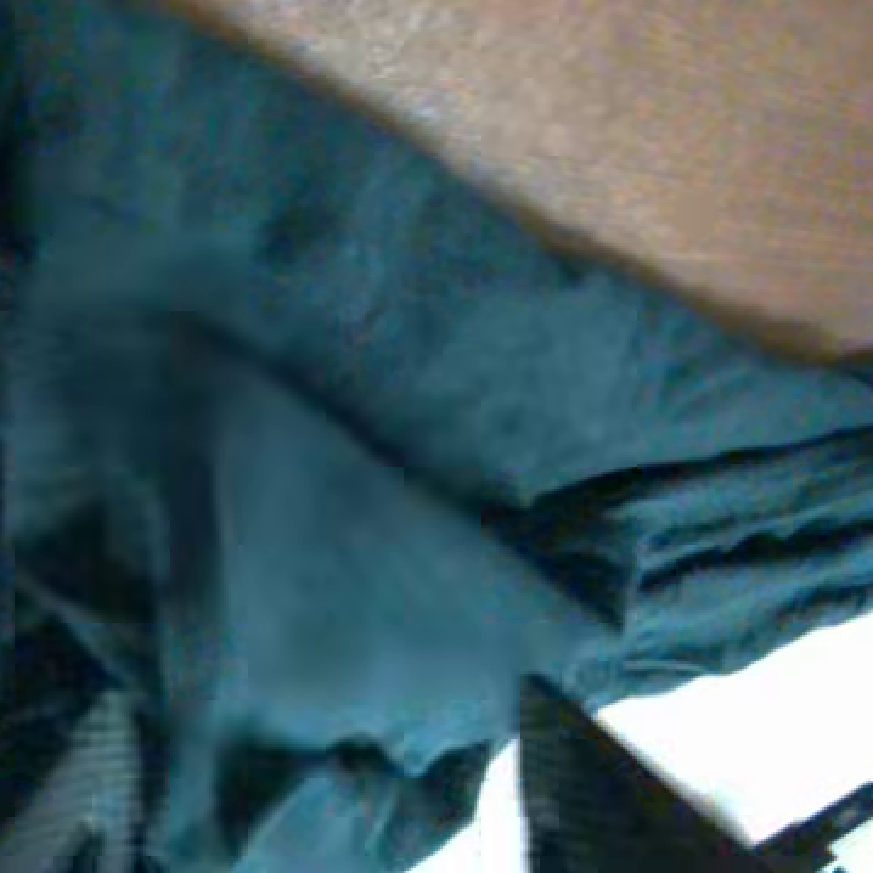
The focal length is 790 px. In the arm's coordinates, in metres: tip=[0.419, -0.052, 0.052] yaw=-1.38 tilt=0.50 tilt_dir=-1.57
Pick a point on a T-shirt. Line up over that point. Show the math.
T-shirt: pixel (327, 438)
Where the gripper would land: (177, 494)
Gap right in the image ≈ 0.031 m
Gap up in the image ≈ 0.000 m
Image right, in the arm's axes = (cos(yaw), sin(yaw)) = (cos(-1.38), sin(-1.38)) = (0.190, -0.982)
Image up, in the arm's axes = (-sin(yaw), cos(yaw)) = (0.982, 0.190)
Move = gap right × image right + gap up × image up = 0.031 × (0.190, -0.982) + 0.000 × (0.982, 0.190) = (0.006, -0.030) m
Target = tip + move = (0.419, -0.052) + (0.006, -0.030) = (0.425, -0.082) m
Distance to move = √(0.006² + (-0.030)²) = 0.031 m
Lined up before the move (within 0.02 m)? 0.031 ≥ 0.02, so no
